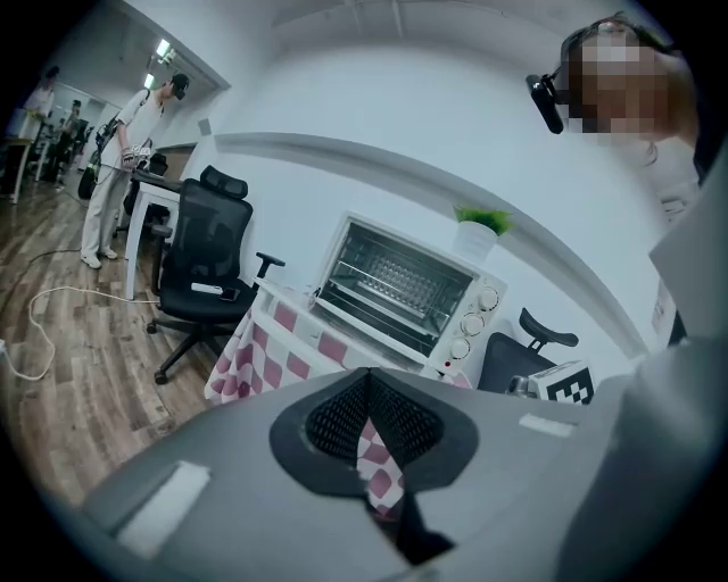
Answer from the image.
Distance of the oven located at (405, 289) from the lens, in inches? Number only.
24.2
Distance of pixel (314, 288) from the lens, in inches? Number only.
17.2
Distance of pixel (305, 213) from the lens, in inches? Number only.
42.4
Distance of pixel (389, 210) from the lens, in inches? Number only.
37.5
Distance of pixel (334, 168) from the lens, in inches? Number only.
40.2
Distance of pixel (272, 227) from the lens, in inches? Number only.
44.9
